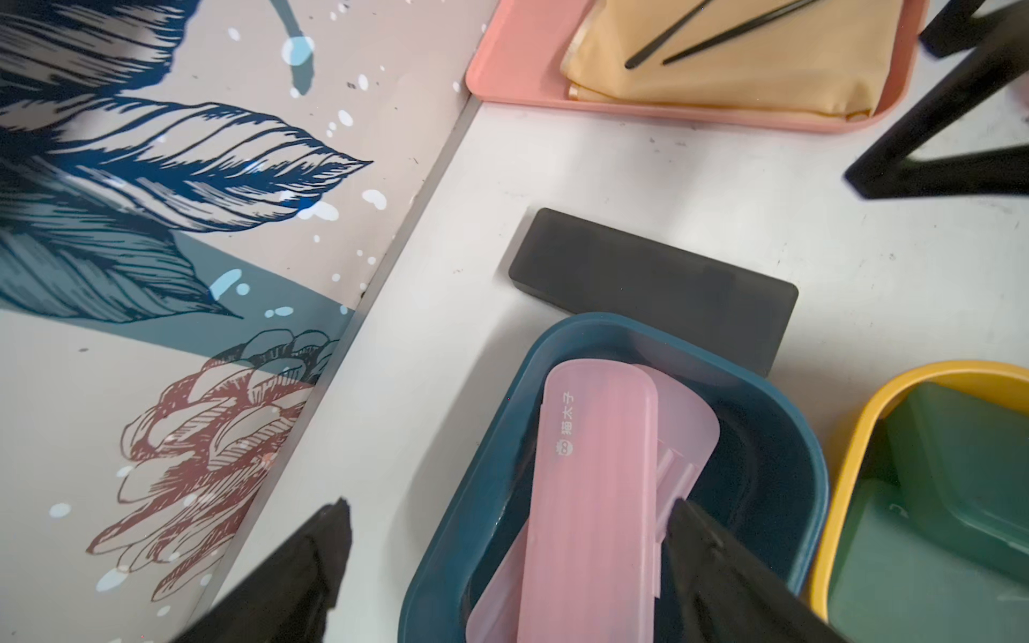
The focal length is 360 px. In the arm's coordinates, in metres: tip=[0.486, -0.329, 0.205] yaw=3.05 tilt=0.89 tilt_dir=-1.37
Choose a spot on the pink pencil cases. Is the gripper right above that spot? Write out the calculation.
Pink pencil cases: at (596, 472)
Where the gripper would land: (589, 485)
Gap right in the image ~ 0.005 m
Gap up in the image ~ 0.007 m
Image right, in the arm's axes = (cos(yaw), sin(yaw)) = (cos(3.05), sin(3.05)) = (-0.996, 0.091)
Image up, in the arm's axes = (-sin(yaw), cos(yaw)) = (-0.091, -0.996)
Move = gap right * image right + gap up * image up = 0.005 * (-0.996, 0.091) + 0.007 * (-0.091, -0.996) = (-0.006, -0.007) m
Goal = tip + move = (0.486, -0.329) + (-0.006, -0.007) = (0.480, -0.336) m
Distance to move = sqrt((-0.006)**2 + (-0.007)**2) = 0.009 m
Lined up (within 0.02 m)? 0.009 < 0.02, so yes
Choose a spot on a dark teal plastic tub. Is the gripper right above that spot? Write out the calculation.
Dark teal plastic tub: at (803, 445)
Where the gripper would land: (589, 485)
Gap right in the image ~ 0.109 m
Gap up in the image ~ 0.019 m
Image right, in the arm's axes = (cos(yaw), sin(yaw)) = (cos(3.05), sin(3.05)) = (-0.996, 0.091)
Image up, in the arm's axes = (-sin(yaw), cos(yaw)) = (-0.091, -0.996)
Move = gap right * image right + gap up * image up = 0.109 * (-0.996, 0.091) + 0.019 * (-0.091, -0.996) = (-0.110, -0.009) m
Goal = tip + move = (0.486, -0.329) + (-0.110, -0.009) = (0.376, -0.338) m
Distance to move = sqrt((-0.110)**2 + (-0.009)**2) = 0.110 m
Lined up (within 0.02 m)? 0.110 >= 0.02, so no
